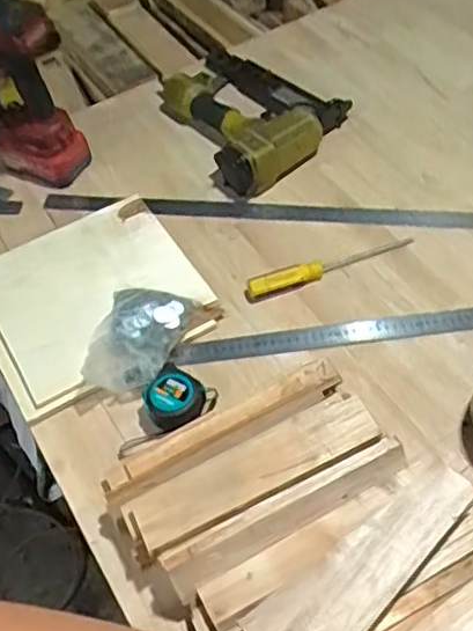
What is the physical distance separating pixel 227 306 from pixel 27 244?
0.948 feet

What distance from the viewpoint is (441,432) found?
2.235 ft

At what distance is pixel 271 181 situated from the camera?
2.896 feet

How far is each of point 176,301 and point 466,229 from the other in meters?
0.368

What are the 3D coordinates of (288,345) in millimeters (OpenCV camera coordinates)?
(59, 34, 759)

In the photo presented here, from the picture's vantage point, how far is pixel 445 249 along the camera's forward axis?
81.1 centimetres

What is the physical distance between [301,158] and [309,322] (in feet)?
0.784

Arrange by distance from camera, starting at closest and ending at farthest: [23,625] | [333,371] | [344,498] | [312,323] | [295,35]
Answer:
[23,625] → [344,498] → [333,371] → [312,323] → [295,35]

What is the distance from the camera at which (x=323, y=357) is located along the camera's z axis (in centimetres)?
73.7

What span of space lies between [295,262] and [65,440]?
334mm

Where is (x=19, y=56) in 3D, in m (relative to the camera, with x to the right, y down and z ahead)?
(-0.259, -0.309, 0.826)

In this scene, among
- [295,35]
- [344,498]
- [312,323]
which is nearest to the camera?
[344,498]

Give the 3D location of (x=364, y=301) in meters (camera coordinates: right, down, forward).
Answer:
(0.152, -0.016, 0.792)

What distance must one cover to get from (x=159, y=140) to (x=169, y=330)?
341 millimetres

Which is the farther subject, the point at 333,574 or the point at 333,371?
the point at 333,371

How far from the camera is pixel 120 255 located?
2.749 ft

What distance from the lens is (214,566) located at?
22.98 inches

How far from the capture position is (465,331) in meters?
0.751

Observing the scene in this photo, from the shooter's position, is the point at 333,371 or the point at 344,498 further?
the point at 333,371

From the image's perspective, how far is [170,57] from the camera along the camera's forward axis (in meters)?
1.105

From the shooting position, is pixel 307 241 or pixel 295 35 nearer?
pixel 307 241

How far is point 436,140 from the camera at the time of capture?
912mm

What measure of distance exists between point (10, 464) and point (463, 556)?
3.938 ft
